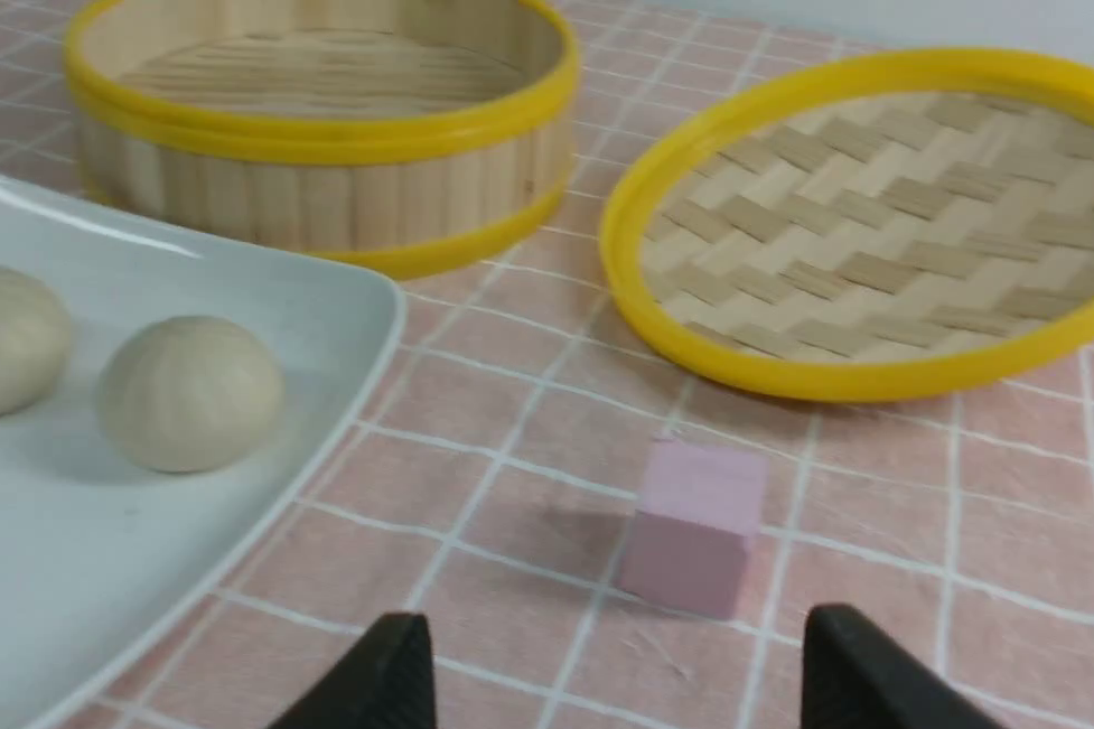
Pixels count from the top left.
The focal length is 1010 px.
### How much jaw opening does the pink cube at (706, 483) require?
3.2 cm

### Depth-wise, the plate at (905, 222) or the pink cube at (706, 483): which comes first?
The pink cube

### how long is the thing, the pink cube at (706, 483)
4.8 cm

